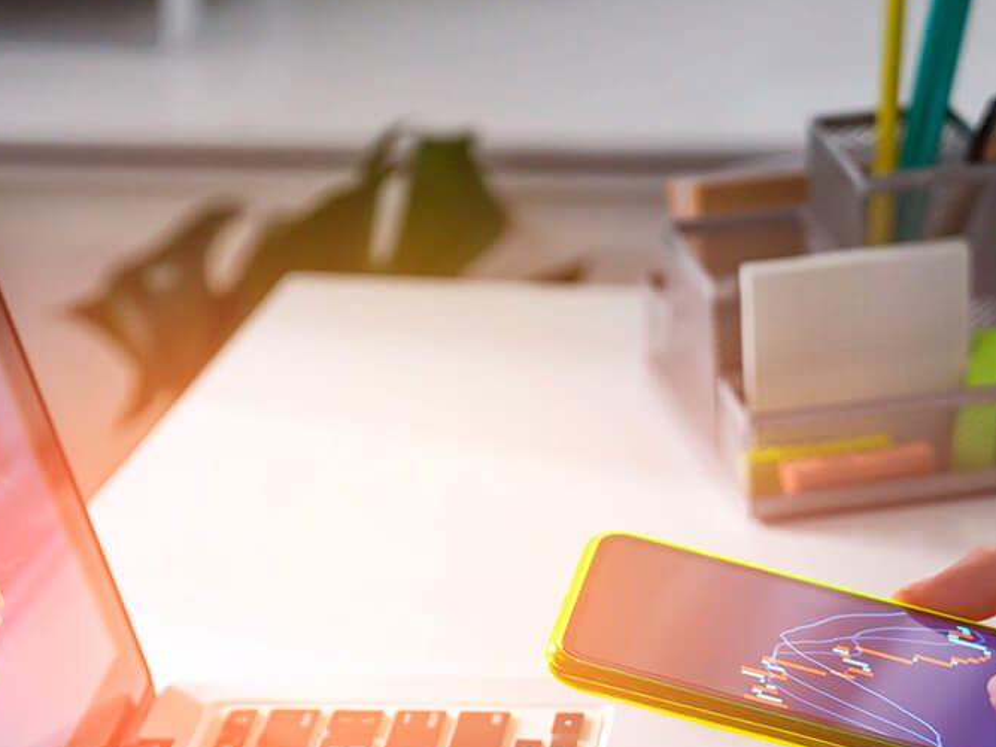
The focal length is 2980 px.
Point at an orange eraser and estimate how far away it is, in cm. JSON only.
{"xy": [856, 467], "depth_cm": 101.8}
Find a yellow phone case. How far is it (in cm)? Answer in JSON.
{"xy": [802, 726], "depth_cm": 76.9}
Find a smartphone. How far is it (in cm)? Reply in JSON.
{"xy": [819, 668], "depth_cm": 80.1}
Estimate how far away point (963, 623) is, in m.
0.83
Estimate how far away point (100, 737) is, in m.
0.85
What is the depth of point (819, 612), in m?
0.83
